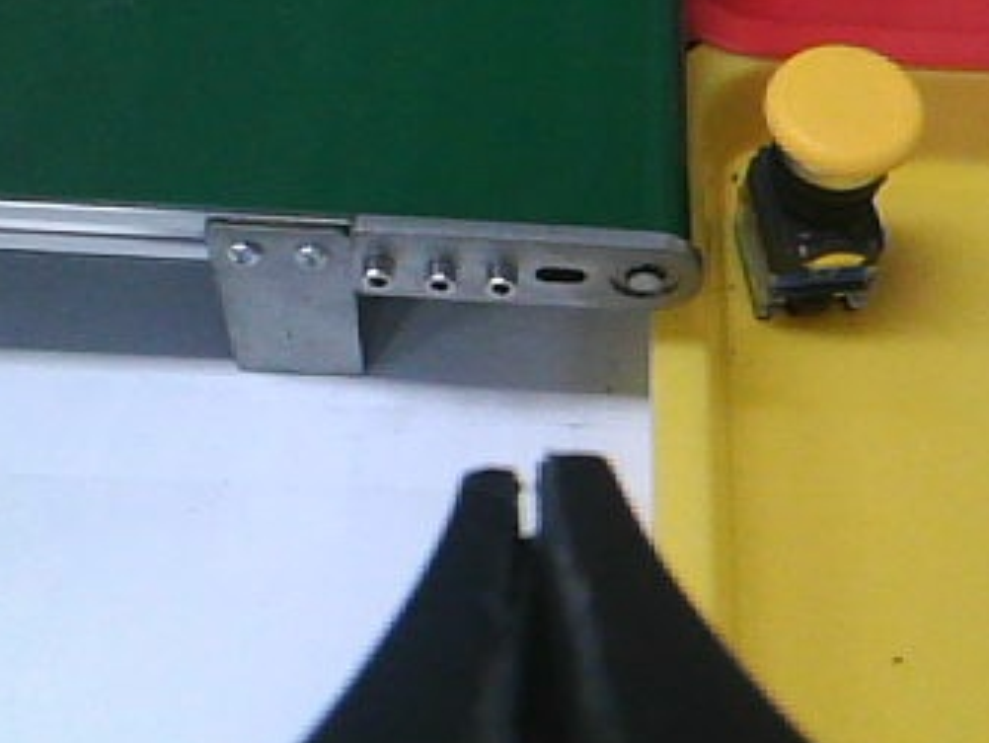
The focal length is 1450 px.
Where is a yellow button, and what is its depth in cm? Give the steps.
Location: (842, 108)
Edge pixels: (800, 54), (887, 170)
Apparent size = sqrt((887 - 800)^2 + (170 - 54)^2) = 145 px
True size: about 3.6 cm
Depth = focal length * true size / apparent size = 1450 * 3.6 / 145 = 36.0 cm
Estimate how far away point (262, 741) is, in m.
0.329
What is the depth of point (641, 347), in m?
0.392
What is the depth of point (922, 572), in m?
0.355
